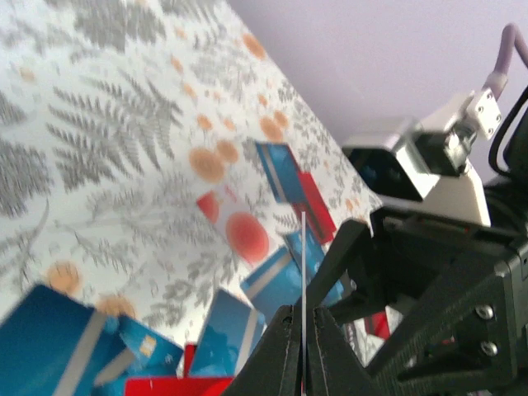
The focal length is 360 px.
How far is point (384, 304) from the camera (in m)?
0.239
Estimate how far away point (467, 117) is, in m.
0.169
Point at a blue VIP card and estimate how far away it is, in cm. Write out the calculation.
Location: (233, 325)
Edge pixels: (216, 375), (242, 303)
Apparent size = √((242 − 216)² + (375 − 303)²) = 77 px
Actual size ≈ 6.1 cm
Distance = focal length × actual size / apparent size = 360 × 6.1 / 77 = 28.5 cm
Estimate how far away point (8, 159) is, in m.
0.230
